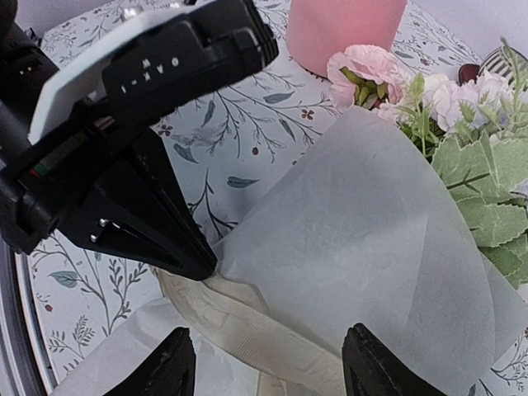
Operator: how much do i slide the jaws over and up or down so they're lined up on the pink vase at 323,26
(A) 6 cm left and 14 cm down (B) 6 cm right and 14 cm down (C) 6 cm left and 14 cm up (D) 6 cm right and 14 cm up
Robot: D
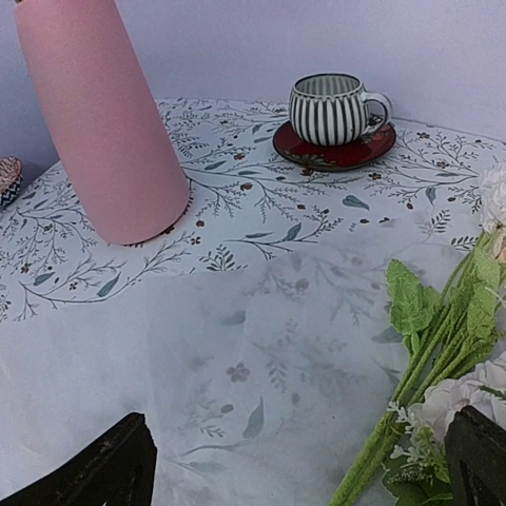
Operator: how much do i slide the jaws over and up or down so they're lined up on the vase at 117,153
(A) 16 cm right and 4 cm up (B) 16 cm right and 4 cm down (C) 16 cm left and 4 cm up (D) 16 cm left and 4 cm down
Robot: C
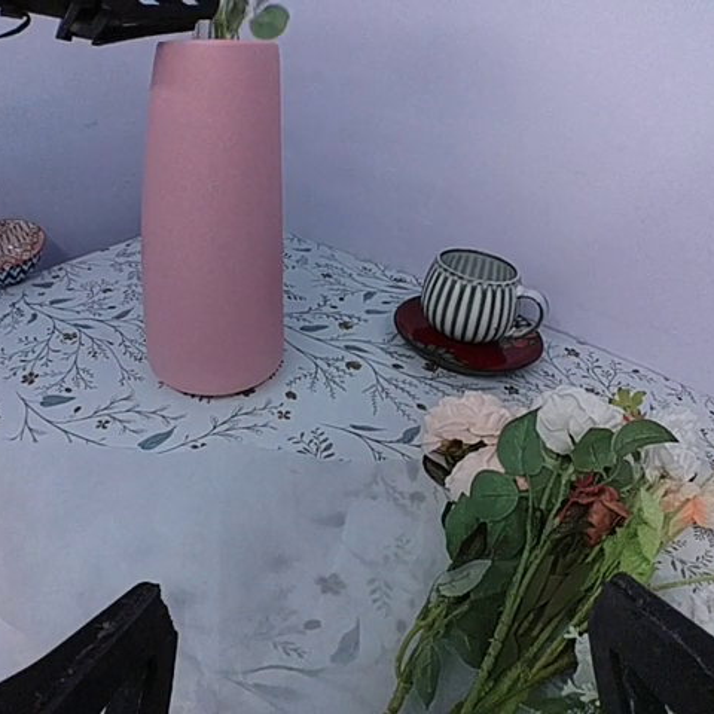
Operator: how much do i slide the jaws over and up or down so they're lined up on the pink vase
(A) 11 cm right and 4 cm up (B) 11 cm left and 4 cm up (C) 11 cm right and 4 cm down (D) 11 cm left and 4 cm down
Robot: B
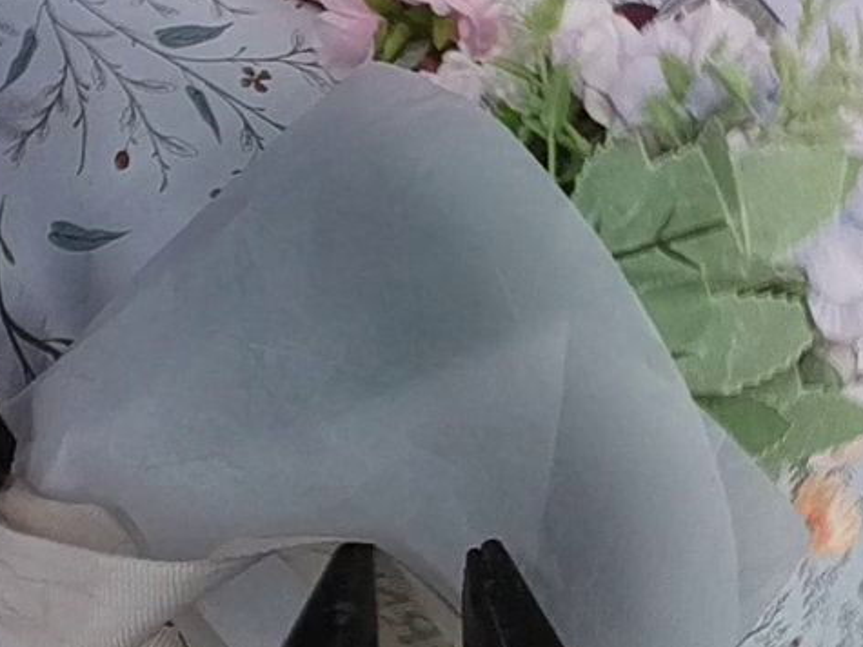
Operator: how much do i slide the jaws over and up or down so they're lined up on the paper at 391,348
(A) 1 cm left and 2 cm down (B) 1 cm left and 2 cm up
Robot: B
